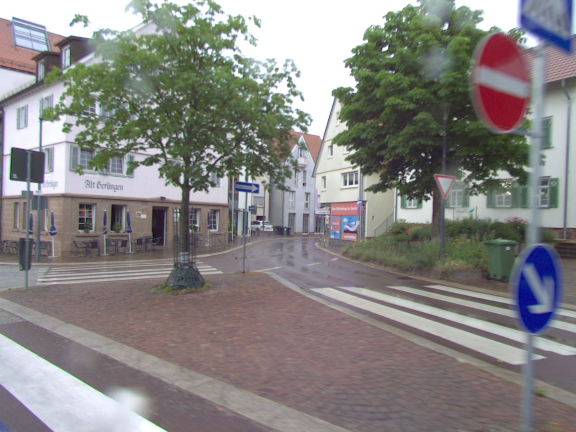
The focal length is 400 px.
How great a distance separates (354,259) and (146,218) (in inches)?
465

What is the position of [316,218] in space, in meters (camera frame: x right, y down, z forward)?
(4.11, 0.36, 56.71)

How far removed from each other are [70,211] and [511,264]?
18.8 m

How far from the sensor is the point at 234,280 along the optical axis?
1122cm

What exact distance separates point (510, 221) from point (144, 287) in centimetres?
1499

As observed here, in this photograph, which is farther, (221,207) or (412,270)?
(221,207)

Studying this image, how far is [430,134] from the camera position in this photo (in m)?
12.6

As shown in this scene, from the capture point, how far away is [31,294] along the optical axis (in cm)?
963

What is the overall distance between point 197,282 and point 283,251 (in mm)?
42019

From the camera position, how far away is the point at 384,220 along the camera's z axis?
28547 millimetres

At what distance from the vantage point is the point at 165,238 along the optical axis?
2376 cm

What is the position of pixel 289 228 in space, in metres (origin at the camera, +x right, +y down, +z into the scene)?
(0.21, 1.61, 52.62)

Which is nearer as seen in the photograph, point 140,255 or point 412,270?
point 412,270

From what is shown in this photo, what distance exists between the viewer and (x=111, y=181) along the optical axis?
21.3 m

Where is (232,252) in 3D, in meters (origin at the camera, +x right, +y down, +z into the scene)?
(-3.29, 2.11, 24.08)

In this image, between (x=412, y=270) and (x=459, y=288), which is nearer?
(x=459, y=288)

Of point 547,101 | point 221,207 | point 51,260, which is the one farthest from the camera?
point 221,207

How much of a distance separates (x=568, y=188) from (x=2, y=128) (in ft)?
100

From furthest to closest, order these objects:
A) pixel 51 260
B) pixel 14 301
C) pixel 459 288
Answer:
pixel 51 260, pixel 459 288, pixel 14 301

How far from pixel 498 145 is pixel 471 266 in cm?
375

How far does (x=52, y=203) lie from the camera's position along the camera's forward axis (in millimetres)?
20109

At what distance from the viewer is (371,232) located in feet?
91.5

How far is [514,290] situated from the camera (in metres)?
9.01
